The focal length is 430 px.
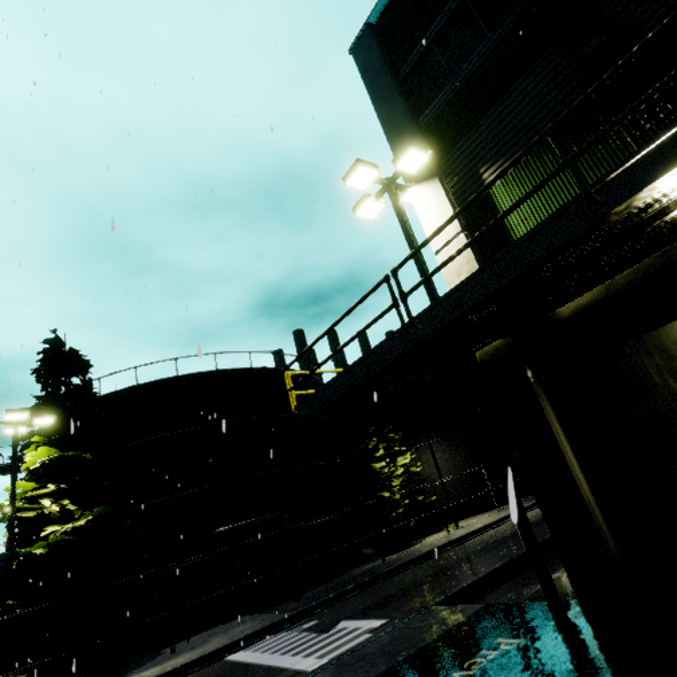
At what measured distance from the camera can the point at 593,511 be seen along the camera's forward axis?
275 inches

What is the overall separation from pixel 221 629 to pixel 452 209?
1929 cm

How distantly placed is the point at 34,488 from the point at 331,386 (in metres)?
17.2

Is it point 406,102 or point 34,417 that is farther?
point 34,417

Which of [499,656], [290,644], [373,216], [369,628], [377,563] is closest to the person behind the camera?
[499,656]

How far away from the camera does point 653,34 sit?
3.66 metres

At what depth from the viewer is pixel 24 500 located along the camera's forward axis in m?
18.0

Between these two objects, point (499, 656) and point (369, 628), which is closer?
point (499, 656)

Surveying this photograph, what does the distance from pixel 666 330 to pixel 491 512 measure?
93.2 ft

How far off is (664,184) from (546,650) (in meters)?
6.91

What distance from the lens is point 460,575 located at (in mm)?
15082

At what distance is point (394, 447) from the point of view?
106 ft

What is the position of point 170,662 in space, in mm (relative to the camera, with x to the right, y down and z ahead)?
(-5560, 10920, 15764)

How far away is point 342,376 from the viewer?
801cm

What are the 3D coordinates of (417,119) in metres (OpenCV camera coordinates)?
(2.04, -5.56, 10.42)

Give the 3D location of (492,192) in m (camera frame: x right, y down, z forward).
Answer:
(3.29, -3.11, 8.67)

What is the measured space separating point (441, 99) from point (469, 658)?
37.3 ft

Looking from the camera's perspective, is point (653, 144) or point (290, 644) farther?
point (290, 644)

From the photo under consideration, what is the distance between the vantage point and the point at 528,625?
7.89 metres

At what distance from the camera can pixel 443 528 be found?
30984 mm

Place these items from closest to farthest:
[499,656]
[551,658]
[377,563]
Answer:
[551,658] < [499,656] < [377,563]

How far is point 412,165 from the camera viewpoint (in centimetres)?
1003

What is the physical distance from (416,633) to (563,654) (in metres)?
4.12
